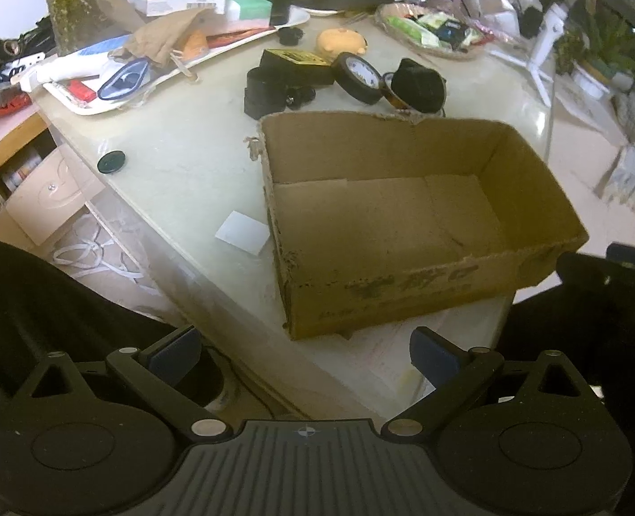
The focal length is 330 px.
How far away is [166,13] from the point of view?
0.317 metres

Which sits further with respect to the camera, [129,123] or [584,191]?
[584,191]

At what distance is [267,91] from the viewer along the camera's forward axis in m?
0.291

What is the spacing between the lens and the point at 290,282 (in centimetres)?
14.9

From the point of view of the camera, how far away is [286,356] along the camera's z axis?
224 mm

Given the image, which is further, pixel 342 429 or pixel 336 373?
pixel 336 373

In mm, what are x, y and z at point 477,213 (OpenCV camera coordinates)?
(150, -41, 284)

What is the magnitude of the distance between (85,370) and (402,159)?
26.7 centimetres

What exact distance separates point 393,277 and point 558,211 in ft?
0.572

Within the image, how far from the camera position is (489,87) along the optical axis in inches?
17.71

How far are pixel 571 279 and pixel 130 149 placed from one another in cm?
37.5

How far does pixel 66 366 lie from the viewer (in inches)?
2.78

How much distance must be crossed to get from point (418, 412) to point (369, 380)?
0.145 m

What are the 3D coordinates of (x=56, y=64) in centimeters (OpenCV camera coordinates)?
(-36.5, -27.2, 29.6)

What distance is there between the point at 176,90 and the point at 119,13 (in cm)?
18.0

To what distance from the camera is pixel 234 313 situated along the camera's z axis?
0.232 meters

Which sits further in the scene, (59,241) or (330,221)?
(59,241)

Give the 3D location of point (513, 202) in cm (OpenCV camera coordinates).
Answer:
(18.1, -5.0, 26.6)

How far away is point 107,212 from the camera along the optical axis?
67.6 cm

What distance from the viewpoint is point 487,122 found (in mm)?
247

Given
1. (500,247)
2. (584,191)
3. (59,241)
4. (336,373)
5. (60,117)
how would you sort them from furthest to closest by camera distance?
1. (584,191)
2. (59,241)
3. (60,117)
4. (500,247)
5. (336,373)

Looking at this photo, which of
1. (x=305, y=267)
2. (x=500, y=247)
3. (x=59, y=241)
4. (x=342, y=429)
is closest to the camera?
(x=342, y=429)

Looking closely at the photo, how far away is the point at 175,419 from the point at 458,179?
314 mm
